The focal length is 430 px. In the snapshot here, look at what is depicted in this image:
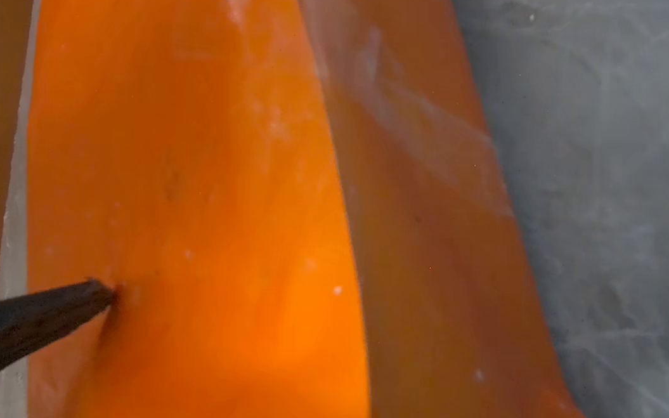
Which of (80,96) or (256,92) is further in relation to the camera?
(80,96)

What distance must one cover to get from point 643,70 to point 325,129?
8.5cm

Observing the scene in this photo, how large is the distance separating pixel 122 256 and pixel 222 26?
5.8cm

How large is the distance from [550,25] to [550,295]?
6.9 centimetres

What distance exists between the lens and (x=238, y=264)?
71mm

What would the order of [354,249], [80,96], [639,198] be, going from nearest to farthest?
[354,249] < [639,198] < [80,96]

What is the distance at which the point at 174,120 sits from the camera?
94mm

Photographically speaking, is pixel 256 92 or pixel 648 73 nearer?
pixel 256 92

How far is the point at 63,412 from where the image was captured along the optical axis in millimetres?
115

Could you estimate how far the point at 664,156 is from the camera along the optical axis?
0.295ft

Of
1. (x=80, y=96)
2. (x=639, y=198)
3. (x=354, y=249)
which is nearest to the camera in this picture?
(x=354, y=249)

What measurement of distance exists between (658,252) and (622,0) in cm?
5.9

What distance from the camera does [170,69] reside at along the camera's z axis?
0.314 ft

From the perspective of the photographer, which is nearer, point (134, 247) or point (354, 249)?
point (354, 249)

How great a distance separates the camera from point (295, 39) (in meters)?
0.069

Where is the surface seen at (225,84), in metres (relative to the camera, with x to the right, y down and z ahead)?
(-0.019, -0.020, 0.080)

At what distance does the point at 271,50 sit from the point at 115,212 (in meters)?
0.065

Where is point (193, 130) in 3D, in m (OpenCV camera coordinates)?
(-0.027, -0.014, 0.087)

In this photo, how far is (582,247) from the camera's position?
0.328 ft

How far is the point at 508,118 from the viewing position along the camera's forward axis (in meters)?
0.119

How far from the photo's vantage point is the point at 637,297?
0.296 ft

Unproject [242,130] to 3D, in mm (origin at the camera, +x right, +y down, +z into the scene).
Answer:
(-15, -12, 74)
